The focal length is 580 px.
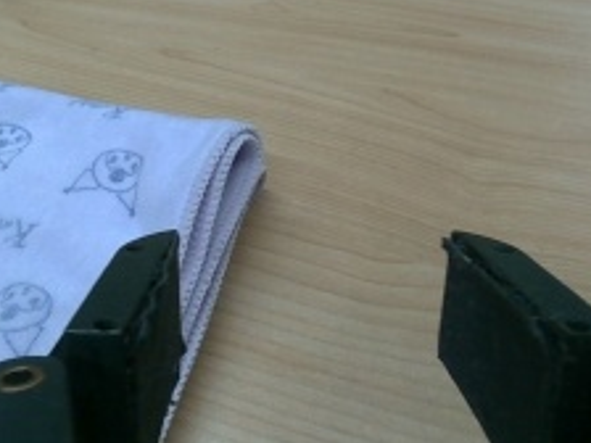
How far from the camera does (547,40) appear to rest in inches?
11.61

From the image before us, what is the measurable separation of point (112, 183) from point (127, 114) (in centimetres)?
3.1

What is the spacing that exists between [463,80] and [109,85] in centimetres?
16.8

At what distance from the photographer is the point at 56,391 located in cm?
6.3

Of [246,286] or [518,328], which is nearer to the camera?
[518,328]

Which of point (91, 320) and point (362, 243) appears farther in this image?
point (362, 243)

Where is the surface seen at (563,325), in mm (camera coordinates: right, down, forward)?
(33, 13, 73)

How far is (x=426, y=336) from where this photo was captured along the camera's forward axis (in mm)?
183

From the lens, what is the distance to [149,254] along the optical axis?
0.307 feet

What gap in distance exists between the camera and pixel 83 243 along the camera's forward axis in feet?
0.571

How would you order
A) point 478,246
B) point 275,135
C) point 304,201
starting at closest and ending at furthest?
point 478,246 < point 304,201 < point 275,135

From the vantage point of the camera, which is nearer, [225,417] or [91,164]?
[225,417]

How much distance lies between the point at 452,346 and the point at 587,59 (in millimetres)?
237

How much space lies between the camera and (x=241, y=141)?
0.186 meters

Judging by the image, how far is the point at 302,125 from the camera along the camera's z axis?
25.3cm

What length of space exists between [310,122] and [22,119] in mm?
117

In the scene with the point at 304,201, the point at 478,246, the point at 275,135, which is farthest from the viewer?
the point at 275,135

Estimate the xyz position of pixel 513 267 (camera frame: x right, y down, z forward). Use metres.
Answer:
(0.033, 0.007, 0.089)

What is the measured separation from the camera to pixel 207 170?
0.177 metres

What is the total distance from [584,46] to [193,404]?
25.4cm

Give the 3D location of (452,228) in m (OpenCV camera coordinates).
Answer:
(0.057, 0.002, 0.213)

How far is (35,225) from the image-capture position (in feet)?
0.585

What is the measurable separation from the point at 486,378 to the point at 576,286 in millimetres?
126
